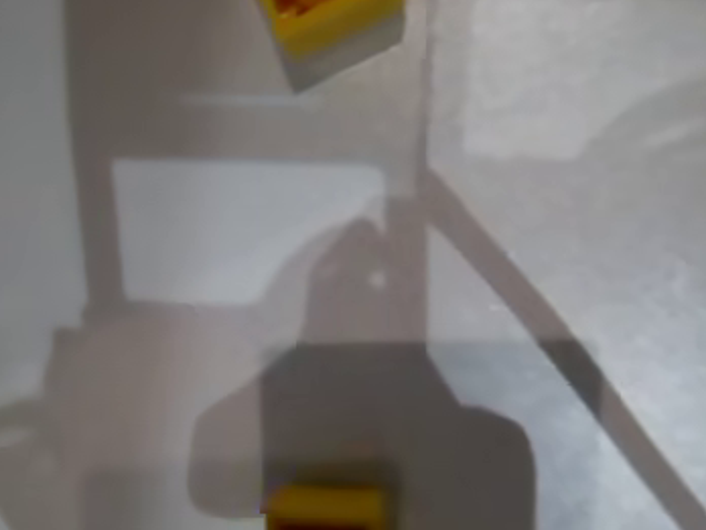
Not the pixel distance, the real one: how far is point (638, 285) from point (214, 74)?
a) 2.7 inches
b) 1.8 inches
a
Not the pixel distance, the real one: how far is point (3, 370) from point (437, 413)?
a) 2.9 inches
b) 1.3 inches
a
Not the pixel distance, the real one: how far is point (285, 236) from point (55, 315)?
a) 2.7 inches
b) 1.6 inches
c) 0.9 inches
b
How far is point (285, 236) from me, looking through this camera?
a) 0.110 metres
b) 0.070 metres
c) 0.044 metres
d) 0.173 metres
a
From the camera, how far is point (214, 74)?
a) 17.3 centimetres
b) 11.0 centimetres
b
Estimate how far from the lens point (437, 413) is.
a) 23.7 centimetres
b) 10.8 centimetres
b
